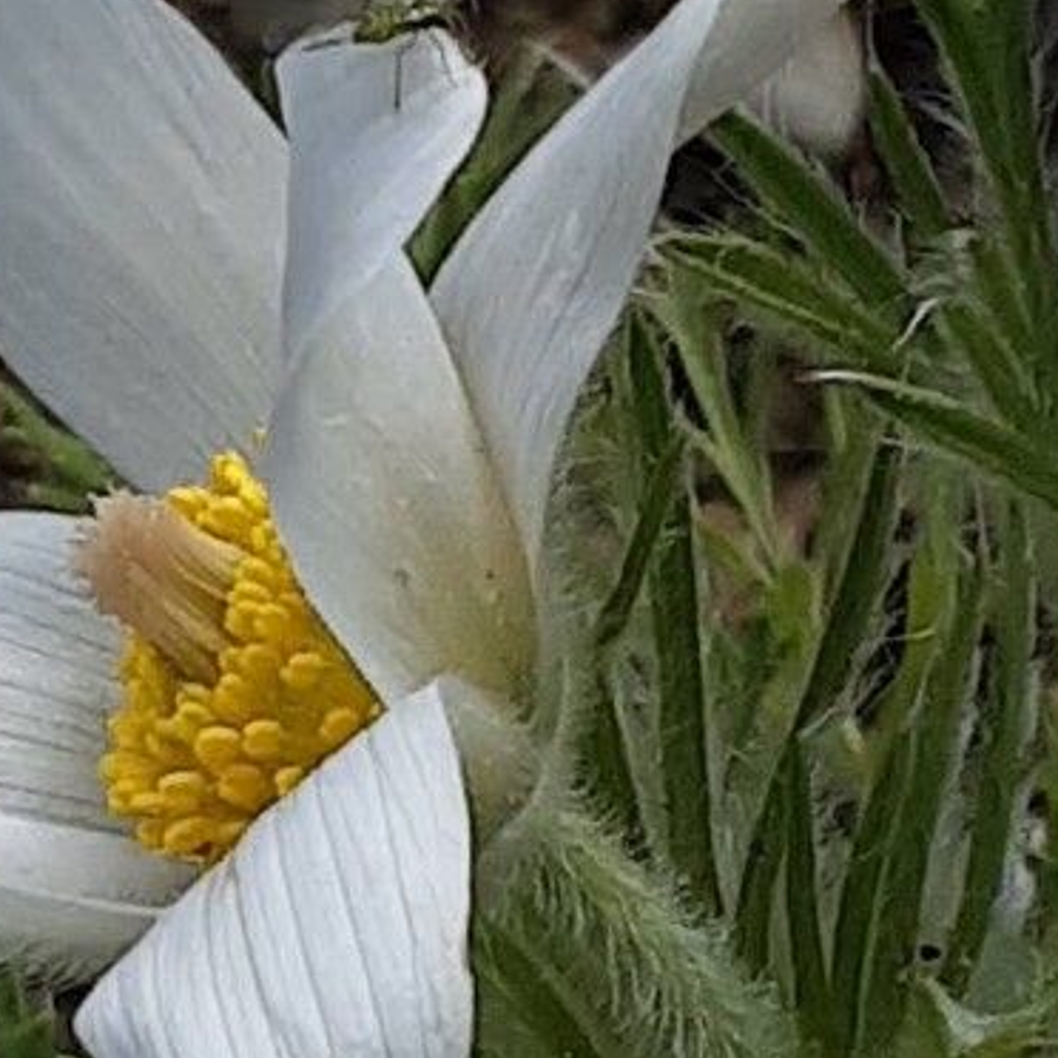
(1) Sanity check: how long is the green leaf @ column 675, row 644 really? Tell me briefly.
Solution: About 3.0 centimeters.
